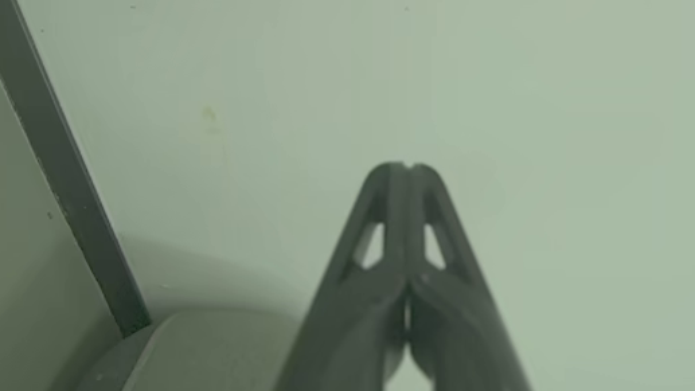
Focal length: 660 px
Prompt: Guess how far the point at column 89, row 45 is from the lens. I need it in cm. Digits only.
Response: 62.7

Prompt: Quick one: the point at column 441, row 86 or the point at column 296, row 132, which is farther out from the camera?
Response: point at column 296, row 132

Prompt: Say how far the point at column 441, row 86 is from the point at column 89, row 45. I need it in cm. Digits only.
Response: 33.8

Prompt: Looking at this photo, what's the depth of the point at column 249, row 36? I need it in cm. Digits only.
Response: 59.0

